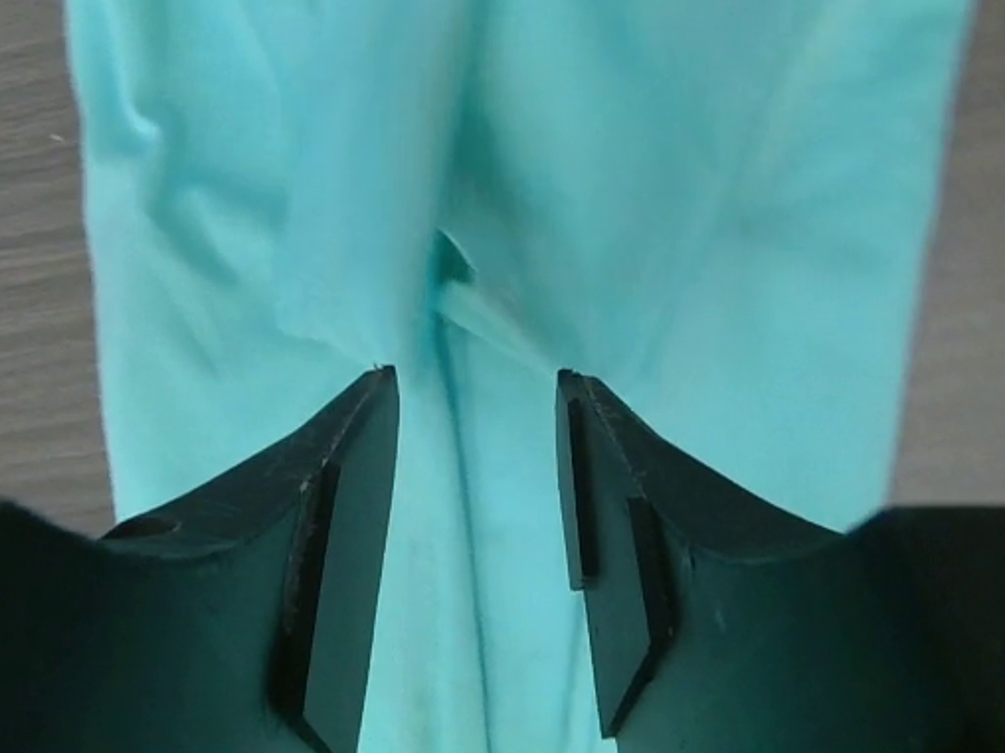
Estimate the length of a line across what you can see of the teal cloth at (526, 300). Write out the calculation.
True span ≈ 24.2 cm
Endpoints: (95, 300), (914, 300)
Apparent span = 914 − 95 = 819 px
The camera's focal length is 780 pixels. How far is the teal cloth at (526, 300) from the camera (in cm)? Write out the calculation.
Depth = focal length × true span ÷ apparent span = 780 × 24.2 ÷ 819 = 23.0 cm
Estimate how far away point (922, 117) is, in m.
0.206
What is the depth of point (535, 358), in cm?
22.9
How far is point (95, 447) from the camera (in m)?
0.262
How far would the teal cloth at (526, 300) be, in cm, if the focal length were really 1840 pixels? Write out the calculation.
Depth = focal length × true span ÷ apparent span = 1840 × 24.2 ÷ 819 = 54.4 cm
